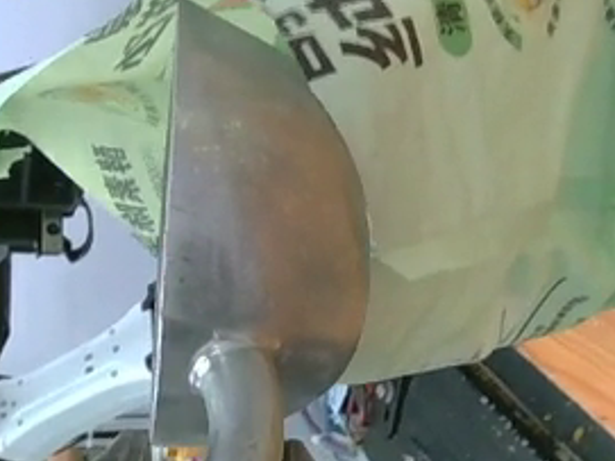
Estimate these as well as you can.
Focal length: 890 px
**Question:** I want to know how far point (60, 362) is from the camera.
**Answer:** 64.2 cm

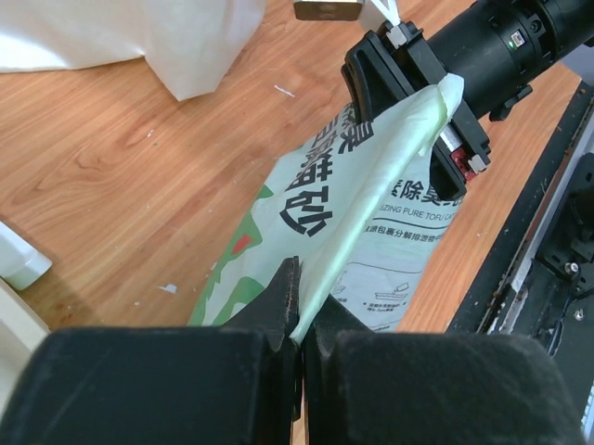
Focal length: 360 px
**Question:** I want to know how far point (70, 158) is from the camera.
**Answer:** 33.5 cm

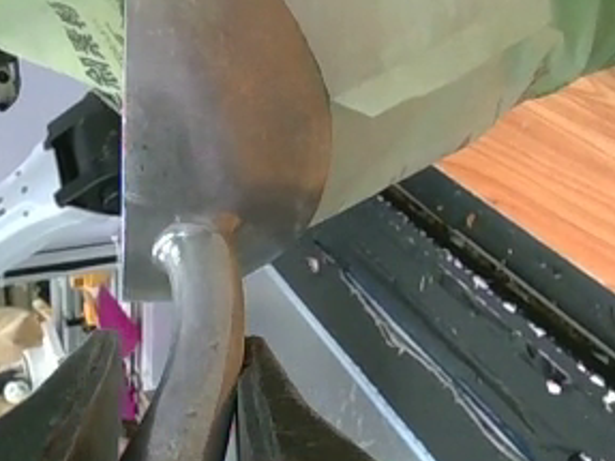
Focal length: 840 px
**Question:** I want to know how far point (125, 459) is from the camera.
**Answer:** 10.8 cm

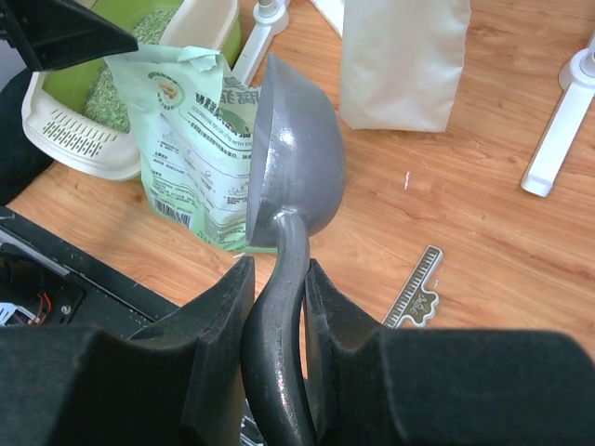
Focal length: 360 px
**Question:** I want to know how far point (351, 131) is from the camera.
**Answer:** 53.4 cm

